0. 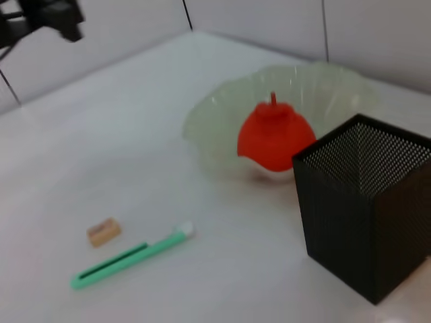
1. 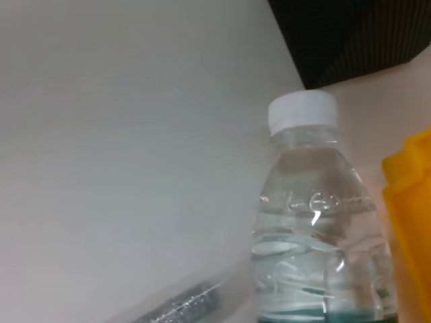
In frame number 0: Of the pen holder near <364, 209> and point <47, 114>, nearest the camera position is the pen holder near <364, 209>.
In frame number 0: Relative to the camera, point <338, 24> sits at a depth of 59.3 centimetres.
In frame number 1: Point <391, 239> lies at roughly 21.5 centimetres from the camera.
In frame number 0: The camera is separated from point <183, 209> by 44.5 centimetres.
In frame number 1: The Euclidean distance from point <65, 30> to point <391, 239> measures 20.7 centimetres.
